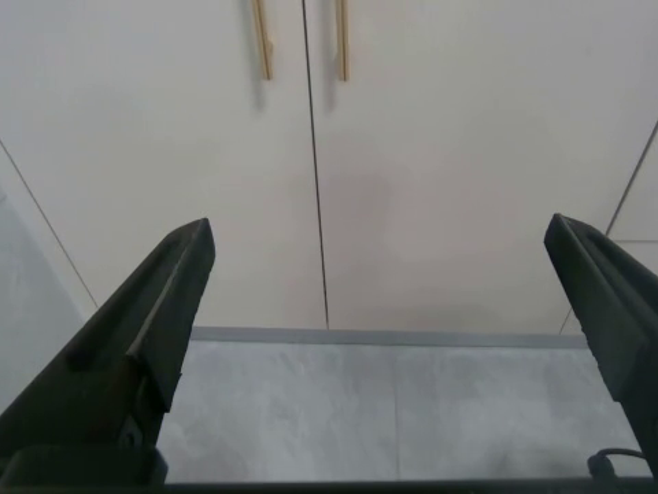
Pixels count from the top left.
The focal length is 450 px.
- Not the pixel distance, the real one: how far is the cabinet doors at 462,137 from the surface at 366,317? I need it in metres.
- Estimated: 0.327 metres.
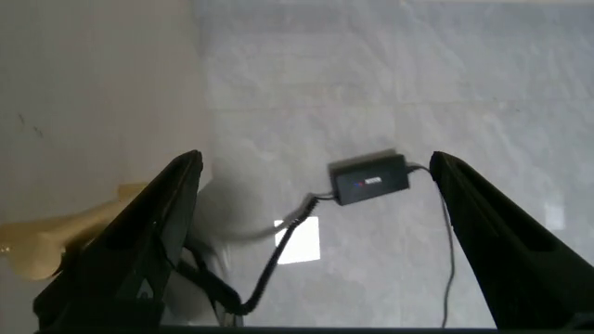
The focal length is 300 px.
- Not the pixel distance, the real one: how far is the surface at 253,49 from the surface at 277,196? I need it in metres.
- Estimated: 0.384 metres.
